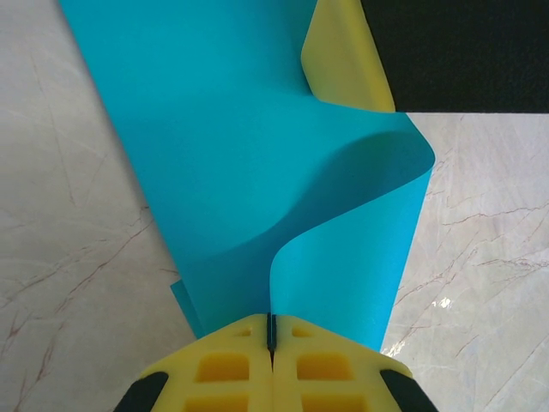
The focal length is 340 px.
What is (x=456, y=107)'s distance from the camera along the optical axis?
0.068 m

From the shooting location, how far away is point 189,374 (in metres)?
0.062

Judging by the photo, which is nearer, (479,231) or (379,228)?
(379,228)

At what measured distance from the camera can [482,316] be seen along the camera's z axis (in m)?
0.162

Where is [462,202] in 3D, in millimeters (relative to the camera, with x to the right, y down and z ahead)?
(88, -2, 152)

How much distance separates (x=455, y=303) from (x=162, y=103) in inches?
5.79

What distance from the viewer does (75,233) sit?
8.1cm

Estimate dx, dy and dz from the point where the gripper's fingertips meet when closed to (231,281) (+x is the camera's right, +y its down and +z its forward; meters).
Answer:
(-0.012, -0.014, 0.002)

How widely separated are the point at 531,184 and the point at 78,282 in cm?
21.4

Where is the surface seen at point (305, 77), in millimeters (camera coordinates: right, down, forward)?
(12, -41, 107)

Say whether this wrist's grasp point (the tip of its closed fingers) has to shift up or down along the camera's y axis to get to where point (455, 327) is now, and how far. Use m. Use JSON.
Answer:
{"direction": "down", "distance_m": 0.020}

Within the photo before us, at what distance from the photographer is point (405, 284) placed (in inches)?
5.35

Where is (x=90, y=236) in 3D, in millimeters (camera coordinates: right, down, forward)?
(-44, 7, 82)

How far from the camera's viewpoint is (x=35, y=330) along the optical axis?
7.8 cm

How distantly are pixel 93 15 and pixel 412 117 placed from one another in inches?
4.48

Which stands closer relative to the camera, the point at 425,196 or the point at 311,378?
the point at 311,378

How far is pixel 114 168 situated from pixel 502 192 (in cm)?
17.6

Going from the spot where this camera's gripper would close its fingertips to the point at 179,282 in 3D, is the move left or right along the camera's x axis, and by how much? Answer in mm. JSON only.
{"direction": "left", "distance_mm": 26}

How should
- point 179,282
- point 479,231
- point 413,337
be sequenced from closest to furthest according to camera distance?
1. point 179,282
2. point 413,337
3. point 479,231

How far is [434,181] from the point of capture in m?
0.142

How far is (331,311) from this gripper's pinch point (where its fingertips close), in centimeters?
2.4

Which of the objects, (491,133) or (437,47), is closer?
(437,47)

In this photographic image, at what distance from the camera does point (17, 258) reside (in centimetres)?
7.6

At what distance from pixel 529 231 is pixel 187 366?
0.195m

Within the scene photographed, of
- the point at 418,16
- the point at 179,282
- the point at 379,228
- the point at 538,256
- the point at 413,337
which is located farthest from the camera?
the point at 538,256

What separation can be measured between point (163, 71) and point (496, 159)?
159mm

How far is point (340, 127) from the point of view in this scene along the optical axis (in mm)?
113
